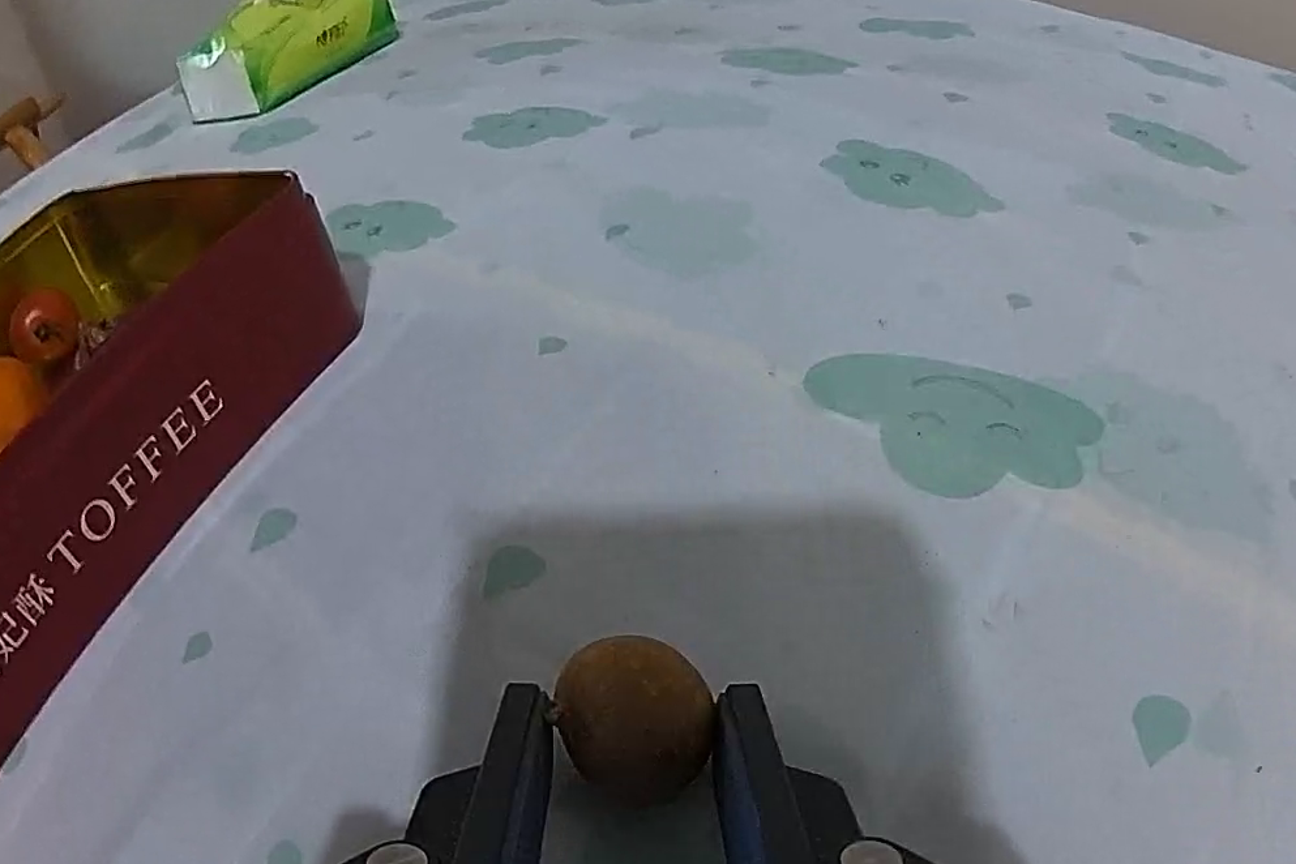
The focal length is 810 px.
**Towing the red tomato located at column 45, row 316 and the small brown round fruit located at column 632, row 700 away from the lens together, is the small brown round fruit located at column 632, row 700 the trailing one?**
yes

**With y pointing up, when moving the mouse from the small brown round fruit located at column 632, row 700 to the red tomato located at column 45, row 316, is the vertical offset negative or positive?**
positive

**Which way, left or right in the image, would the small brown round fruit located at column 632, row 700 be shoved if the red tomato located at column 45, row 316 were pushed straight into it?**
right

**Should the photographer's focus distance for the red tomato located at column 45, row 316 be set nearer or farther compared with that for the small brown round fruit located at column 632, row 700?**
farther

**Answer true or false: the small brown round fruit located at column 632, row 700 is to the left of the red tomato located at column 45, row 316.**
false

